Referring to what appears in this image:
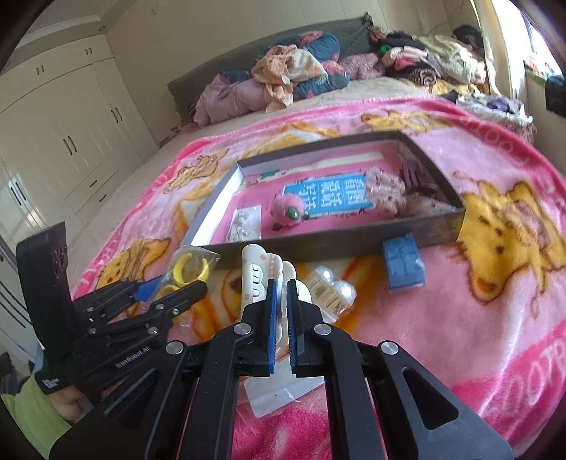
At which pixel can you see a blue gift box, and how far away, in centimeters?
(402,264), 14.8 centimeters

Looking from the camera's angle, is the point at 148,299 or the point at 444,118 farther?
the point at 444,118

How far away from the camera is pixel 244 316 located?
9.1 centimetres

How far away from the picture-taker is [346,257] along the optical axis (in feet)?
0.65

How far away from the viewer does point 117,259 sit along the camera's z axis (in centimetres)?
36.1

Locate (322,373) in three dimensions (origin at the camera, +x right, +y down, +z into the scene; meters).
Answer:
(0.015, 0.050, 0.065)

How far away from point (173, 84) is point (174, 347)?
267.5 cm

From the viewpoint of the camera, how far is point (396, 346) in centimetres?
6.4

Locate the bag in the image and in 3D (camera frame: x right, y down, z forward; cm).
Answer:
(189, 268), at (-8.3, 3.3, 18.3)

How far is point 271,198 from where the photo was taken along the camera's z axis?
31.4 cm

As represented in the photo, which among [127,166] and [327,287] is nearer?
[327,287]

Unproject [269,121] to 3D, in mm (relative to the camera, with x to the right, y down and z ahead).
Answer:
(-40, -386, 689)

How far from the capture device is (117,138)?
1.92 meters

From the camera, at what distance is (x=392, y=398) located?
0.04 m

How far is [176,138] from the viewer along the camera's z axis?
5.290ft

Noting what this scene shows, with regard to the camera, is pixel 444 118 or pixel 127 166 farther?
pixel 127 166

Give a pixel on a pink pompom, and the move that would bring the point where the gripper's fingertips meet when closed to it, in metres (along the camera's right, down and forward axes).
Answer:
(287, 211), offset (0.006, -0.059, 0.105)

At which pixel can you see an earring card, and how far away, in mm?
(244, 221), 273 mm

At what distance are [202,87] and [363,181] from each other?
87.61 inches

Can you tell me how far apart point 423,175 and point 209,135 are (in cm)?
116.7

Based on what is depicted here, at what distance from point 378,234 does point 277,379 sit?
141mm

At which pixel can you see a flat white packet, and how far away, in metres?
[280,392], 0.125 metres

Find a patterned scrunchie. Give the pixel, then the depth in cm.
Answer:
(383, 193), 17.8 cm
